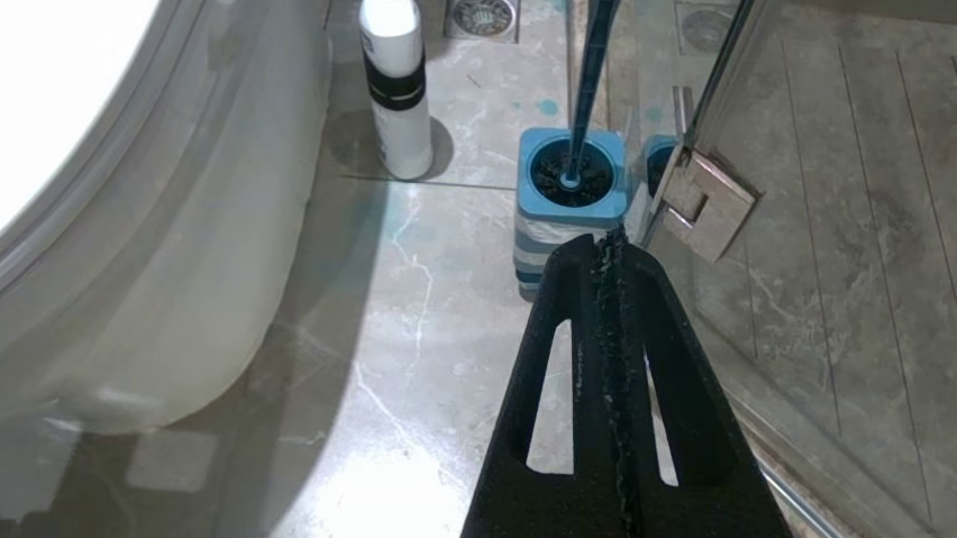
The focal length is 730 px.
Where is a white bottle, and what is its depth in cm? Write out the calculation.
Position in the image: (397, 71)
Edge pixels: (365, 69), (424, 62)
Size in the image = √((424 − 365)² + (69 − 62)²) = 59 px
Real size ≈ 5.3 cm
Distance = focal length × real size / size in the image = 730 × 5.3 / 59 = 65.6 cm
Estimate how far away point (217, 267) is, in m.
0.586
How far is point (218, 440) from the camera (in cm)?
65.6
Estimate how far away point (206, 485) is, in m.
0.639
